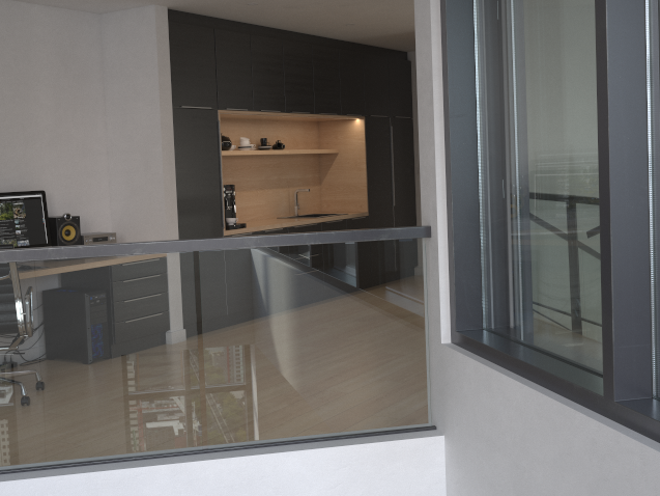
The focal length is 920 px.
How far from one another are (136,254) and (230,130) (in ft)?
17.7

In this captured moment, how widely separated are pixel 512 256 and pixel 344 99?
630 centimetres

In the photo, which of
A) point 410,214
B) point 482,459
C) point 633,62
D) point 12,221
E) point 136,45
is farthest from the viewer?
point 410,214

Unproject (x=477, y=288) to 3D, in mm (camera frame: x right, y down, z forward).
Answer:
(622, 172, 3929)

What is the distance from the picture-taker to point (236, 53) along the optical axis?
26.5 ft

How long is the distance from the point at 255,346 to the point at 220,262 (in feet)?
1.27

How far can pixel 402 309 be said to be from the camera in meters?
4.03

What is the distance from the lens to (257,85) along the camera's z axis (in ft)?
27.4

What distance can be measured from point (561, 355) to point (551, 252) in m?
0.36

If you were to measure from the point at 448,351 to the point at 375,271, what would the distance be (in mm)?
455

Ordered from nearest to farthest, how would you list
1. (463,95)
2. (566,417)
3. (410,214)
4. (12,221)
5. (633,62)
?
(633,62)
(566,417)
(463,95)
(12,221)
(410,214)

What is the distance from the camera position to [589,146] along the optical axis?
302 cm

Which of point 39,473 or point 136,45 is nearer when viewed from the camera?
point 39,473

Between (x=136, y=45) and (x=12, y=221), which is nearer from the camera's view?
(x=12, y=221)

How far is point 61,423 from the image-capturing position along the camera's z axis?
371 centimetres

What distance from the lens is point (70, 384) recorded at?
3.71 metres

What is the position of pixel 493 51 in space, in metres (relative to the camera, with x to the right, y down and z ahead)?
(0.65, -0.78, 3.67)

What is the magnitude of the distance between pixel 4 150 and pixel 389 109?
5058mm

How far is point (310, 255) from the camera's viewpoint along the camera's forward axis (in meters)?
3.91

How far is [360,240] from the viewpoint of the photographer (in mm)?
3934

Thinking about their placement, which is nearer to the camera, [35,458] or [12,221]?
[35,458]

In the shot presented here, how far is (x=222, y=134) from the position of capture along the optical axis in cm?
886

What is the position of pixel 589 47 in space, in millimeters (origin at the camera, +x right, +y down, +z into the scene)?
(831, -645, 2973)
